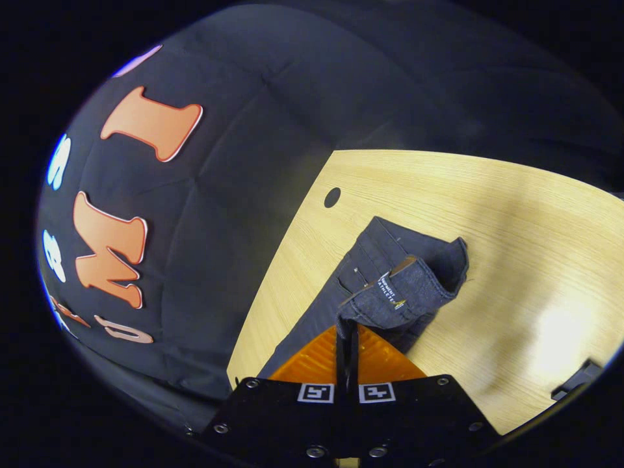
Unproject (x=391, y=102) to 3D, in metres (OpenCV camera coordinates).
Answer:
(0.214, -0.446, 0.465)

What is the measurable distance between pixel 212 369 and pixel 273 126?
44.44 inches

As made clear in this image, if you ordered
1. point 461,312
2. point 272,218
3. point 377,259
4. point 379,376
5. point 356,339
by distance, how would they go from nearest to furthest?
point 379,376
point 356,339
point 461,312
point 377,259
point 272,218

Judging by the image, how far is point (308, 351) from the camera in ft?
0.325

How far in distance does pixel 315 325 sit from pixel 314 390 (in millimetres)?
303

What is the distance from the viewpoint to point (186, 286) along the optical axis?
1.799 ft

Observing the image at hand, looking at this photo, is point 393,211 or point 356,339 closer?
point 356,339

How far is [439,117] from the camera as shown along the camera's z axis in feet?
1.496

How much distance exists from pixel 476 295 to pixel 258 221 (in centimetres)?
54.3

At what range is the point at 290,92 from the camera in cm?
44.7

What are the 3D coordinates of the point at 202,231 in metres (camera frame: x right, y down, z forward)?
(-0.302, -0.011, 0.516)

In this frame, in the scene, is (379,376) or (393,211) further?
(393,211)

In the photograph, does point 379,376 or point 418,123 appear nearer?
point 379,376

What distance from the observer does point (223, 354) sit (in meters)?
0.704

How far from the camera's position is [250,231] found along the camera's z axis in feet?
1.906

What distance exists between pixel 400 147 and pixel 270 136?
432mm

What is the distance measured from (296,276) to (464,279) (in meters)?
0.374

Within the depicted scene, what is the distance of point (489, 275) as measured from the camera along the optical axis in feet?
0.500

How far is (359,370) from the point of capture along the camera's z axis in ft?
0.254

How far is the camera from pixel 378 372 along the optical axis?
7.3cm

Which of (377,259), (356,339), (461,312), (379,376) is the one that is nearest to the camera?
(379,376)

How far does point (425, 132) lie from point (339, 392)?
0.736 meters

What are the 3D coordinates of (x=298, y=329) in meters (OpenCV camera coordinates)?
(-0.035, 0.220, 0.383)
